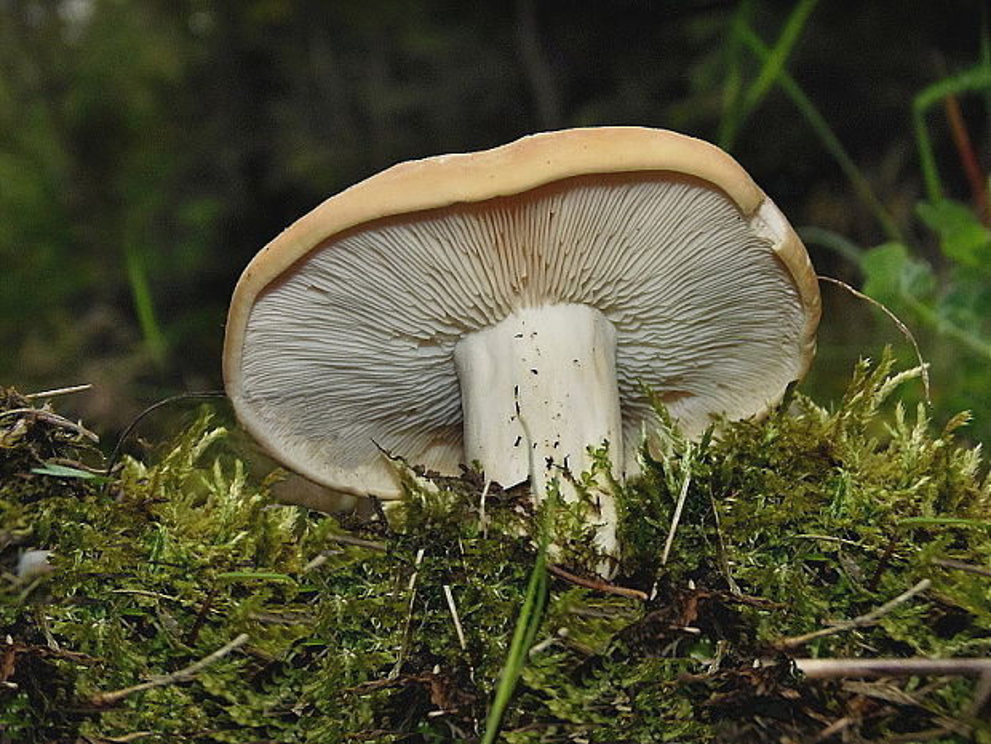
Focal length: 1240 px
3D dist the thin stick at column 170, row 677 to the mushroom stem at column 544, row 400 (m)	0.07
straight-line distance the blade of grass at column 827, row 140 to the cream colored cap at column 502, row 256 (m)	0.11
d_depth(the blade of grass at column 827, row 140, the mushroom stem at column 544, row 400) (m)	0.07
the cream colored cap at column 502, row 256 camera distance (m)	0.19
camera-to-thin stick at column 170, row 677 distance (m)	0.15
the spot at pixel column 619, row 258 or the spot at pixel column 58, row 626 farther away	spot at pixel column 619, row 258
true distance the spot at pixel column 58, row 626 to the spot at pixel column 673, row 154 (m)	0.10
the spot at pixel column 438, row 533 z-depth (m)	0.17
